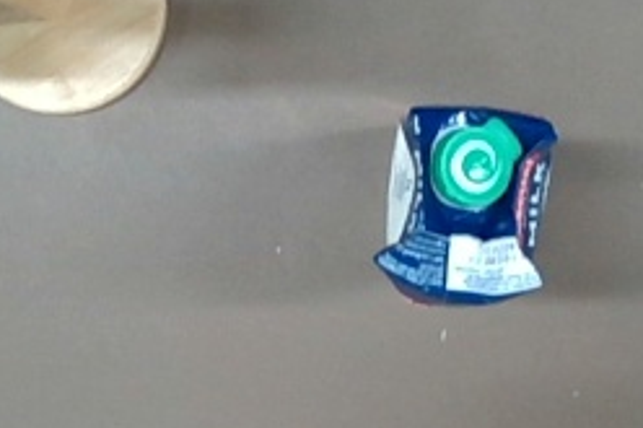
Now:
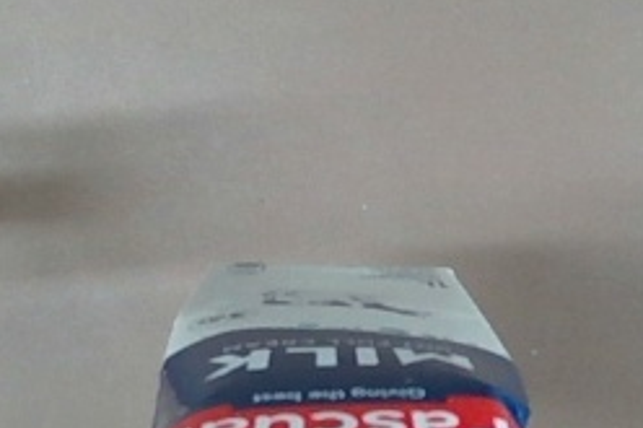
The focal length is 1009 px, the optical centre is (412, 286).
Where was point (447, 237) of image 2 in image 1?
[577, 80]
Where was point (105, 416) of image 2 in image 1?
[273, 207]
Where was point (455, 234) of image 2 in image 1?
[584, 78]
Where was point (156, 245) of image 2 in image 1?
[331, 65]
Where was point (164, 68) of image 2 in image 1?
out of view
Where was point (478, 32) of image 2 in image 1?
out of view
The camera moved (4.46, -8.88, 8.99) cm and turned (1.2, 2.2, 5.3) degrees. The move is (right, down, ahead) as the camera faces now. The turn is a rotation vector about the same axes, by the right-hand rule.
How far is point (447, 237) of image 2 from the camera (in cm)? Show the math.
Match in image 1: (577, 80)
Lens distortion: small
Without the rotation = (577, 80) rotated by (-1.2, -2.2, -5.3) degrees = (518, 90)
Disparity in y = 90 − 237 = -147 px
Pixels from centre = 90 − 286 = -196 px
Depth = (focal length × move down − pixels from centre × move ahead) ÷ disparity = (1009 × (-8.88) − (-196) × 8.99) ÷ (-147) = (-8959.92 − (-1762.04)) ÷ (-147) = -7197.88 ÷ (-147) = 49.0 cm
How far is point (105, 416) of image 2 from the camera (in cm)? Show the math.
Match in image 1: (273, 207)
Lens distortion: small
Without the rotation = (273, 207) rotated by (-1.2, -2.2, -5.3) degrees = (228, 243)
Disparity in y = 243 − 416 = -173 px
Pixels from centre = 243 − 286 = -43 px
Depth = (focal length × move down − pixels from centre × move ahead) ÷ disparity = (1009 × (-8.88) − (-43) × 8.99) ÷ (-173) = (-8959.92 − (-386.57)) ÷ (-173) = -8573.35 ÷ (-173) = 49.6 cm
